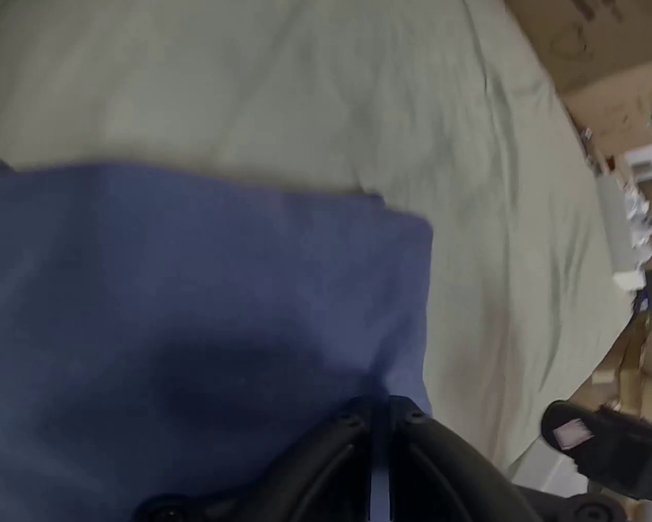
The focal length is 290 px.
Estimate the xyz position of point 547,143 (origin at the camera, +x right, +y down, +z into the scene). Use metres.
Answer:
(0.316, -0.183, 0.328)

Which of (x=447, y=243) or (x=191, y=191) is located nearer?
(x=191, y=191)

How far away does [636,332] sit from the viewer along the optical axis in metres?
0.81

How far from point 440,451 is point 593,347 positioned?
0.45 m

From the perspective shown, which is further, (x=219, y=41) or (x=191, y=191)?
(x=219, y=41)

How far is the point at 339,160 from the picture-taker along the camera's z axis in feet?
0.51

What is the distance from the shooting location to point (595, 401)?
31.39 inches

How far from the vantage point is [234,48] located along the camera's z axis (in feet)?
0.45

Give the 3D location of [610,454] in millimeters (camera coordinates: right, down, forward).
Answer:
(172, 123, 94)

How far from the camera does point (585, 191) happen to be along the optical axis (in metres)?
0.41

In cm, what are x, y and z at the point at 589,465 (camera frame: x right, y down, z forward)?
(16.3, 13.3, 10.3)

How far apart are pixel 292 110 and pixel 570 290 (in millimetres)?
362

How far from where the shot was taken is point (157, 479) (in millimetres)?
83

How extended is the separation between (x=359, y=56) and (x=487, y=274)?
18.7cm

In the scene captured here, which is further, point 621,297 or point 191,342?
point 621,297

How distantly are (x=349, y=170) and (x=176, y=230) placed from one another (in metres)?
0.09

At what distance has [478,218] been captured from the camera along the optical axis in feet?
0.66

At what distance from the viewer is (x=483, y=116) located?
0.24 m

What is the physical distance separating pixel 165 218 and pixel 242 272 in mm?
39

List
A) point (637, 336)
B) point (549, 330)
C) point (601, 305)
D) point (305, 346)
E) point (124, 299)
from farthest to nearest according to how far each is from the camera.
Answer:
point (637, 336) → point (601, 305) → point (549, 330) → point (305, 346) → point (124, 299)

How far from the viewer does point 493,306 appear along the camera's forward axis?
19.3 centimetres

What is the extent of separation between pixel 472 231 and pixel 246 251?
158 millimetres

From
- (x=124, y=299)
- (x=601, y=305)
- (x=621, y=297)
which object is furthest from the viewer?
(x=621, y=297)
